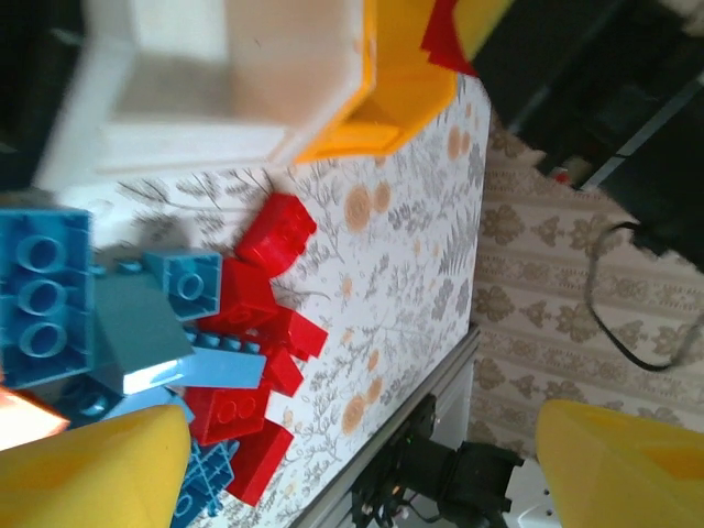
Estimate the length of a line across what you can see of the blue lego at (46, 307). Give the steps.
Physical size ≈ 6.3 cm
Edge pixels: (46, 209), (46, 381)
Size in the image = 381 − 209 = 172 px
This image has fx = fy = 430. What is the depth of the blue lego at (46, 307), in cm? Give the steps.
Depth = focal length × physical size ÷ size in the image = 430 × 6.3 ÷ 172 = 15.8 cm
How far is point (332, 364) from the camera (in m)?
0.371
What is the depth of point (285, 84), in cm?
20.9
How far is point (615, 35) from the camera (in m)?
0.156
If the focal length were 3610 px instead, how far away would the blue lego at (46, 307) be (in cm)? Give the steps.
Depth = focal length × physical size ÷ size in the image = 3610 × 6.3 ÷ 172 = 132.2 cm
